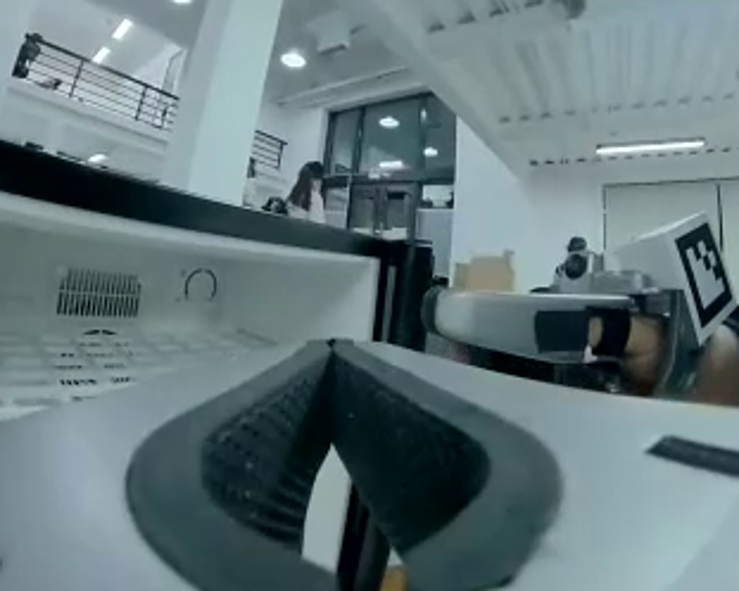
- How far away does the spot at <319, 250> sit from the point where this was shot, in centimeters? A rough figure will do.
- Approx. 29 centimeters.
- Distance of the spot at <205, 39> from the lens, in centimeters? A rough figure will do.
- Approx. 99 centimeters.
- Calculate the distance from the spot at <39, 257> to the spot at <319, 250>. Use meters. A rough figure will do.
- Approx. 0.28 meters.
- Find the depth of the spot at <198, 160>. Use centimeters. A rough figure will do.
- Approx. 99 centimeters.
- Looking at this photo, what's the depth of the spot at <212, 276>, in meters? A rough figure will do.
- Approx. 0.45 meters.
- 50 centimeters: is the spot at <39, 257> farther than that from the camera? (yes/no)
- No.
